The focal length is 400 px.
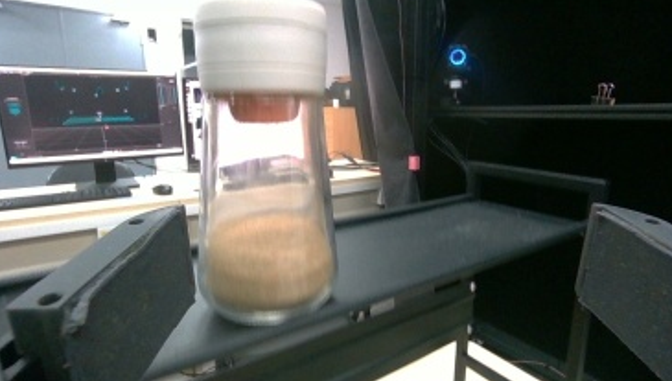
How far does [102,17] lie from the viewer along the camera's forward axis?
9.271 feet

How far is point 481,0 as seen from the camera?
139.1cm

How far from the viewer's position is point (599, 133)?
113.5 centimetres

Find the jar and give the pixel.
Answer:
(266, 164)

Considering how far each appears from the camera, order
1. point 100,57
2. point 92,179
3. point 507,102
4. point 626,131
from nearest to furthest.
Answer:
point 626,131
point 507,102
point 92,179
point 100,57

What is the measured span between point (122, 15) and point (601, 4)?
9.799 ft

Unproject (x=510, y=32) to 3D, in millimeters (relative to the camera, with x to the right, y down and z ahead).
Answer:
(582, -526, 1312)

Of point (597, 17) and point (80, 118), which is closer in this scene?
point (597, 17)

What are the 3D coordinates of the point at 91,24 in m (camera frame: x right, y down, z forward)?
(-1.708, -1.157, 2.795)

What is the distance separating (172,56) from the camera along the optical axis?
3045 millimetres

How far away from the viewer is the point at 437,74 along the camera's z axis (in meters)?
1.539

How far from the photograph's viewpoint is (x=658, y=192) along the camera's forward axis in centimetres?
103.9

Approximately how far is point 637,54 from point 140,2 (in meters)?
3.133

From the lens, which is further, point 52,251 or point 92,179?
point 92,179

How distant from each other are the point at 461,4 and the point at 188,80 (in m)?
1.127

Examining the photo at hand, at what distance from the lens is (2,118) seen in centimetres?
139.5

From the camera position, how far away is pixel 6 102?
139.6cm

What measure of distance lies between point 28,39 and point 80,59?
29.2 cm
